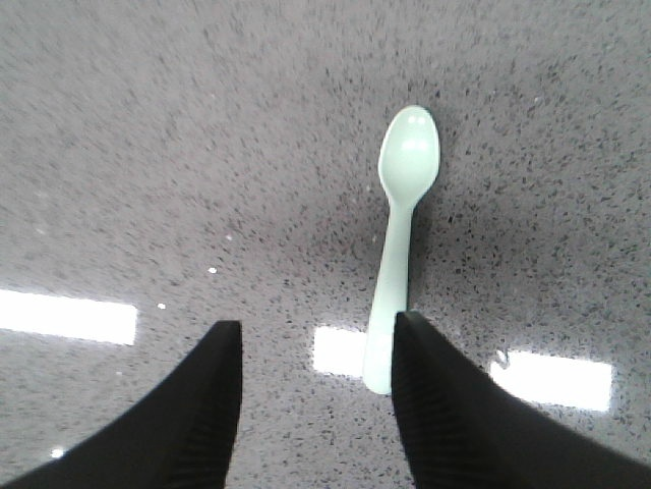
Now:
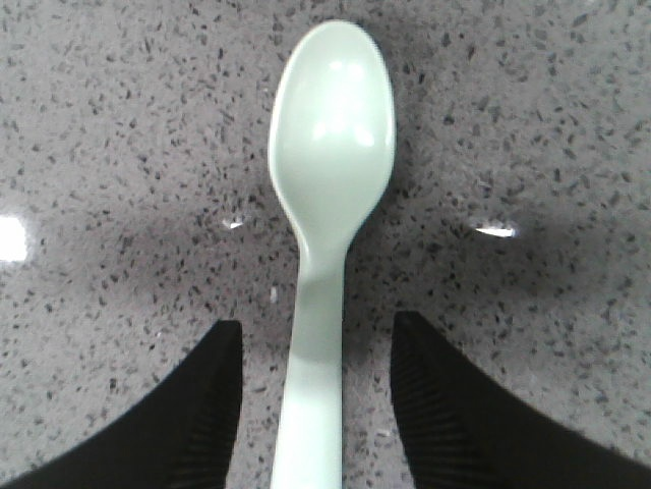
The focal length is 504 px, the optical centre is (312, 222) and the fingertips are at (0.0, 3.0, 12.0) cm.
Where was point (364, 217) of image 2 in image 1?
[423, 194]
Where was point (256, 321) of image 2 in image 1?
[364, 251]
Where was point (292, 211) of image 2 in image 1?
[388, 190]
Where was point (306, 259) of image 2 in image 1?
[393, 213]
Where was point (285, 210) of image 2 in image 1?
[384, 190]
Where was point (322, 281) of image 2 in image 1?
[400, 225]
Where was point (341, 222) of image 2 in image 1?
[411, 195]
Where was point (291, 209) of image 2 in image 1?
[387, 189]
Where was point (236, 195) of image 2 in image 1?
[360, 186]
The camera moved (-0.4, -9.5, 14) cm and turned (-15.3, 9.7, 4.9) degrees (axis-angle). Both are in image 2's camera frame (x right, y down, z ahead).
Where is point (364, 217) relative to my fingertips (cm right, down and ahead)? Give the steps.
Same point in image 1: (423, 194)
Lens distortion: small
Without the rotation = (423, 194) rotated by (15.3, -9.7, -4.9) degrees = (330, 49)
Shift in y = 49 - 217 = -168 px
Pixels from centre = 49 - 222 = -173 px
Depth = (focal length * move down - pixels from centre * move ahead) / shift = (504 * (-9.5) - (-173) * 14) / (-168) = (-4788 - (-2422)) / (-168) = -2366 / (-168) = 14.1 cm
Right of the camera = (x - centre x) * depth / focal length = (364 - 312) * 14.1 / 504 = 1.5 cm
Down from the camera = (y - centre y) * depth / focal length = (217 - 222) * 14.1 / 504 = -0.1 cm
From the fingertips = (right, down, depth) - fingertips = (1.5, -0.1, 14.1) - (0.0, 3.0, 12.0) = (1.5, -3.1, 2.1) cm
Would closing now pinch that exact spot? no
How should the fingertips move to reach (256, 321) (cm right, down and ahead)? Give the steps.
Same point in image 1: (364, 251)
Lens distortion: small
Without the rotation = (364, 251) rotated by (15.3, -9.7, -4.9) degrees = (275, 114)
Shift in y = 114 - 321 = -207 px
Pixels from centre = 114 - 222 = -108 px
Depth = (focal length * move down - pixels from centre * move ahead) / shift = (504 * (-9.5) - (-108) * 14) / (-207) = (-4788 - (-1512)) / (-207) = -3276 / (-207) = 15.8 cm
Right of the camera = (x - centre x) * depth / focal length = (256 - 312) * 15.8 / 504 = -1.8 cm
Down from the camera = (y - centre y) * depth / focal length = (321 - 222) * 15.8 / 504 = 3.1 cm
From the fingertips = (right, down, depth) - fingertips = (-1.8, 3.1, 15.8) - (0.0, 3.0, 12.0) = (-1.8, 0.1, 3.8) cm
Would closing now pinch that exact spot? no
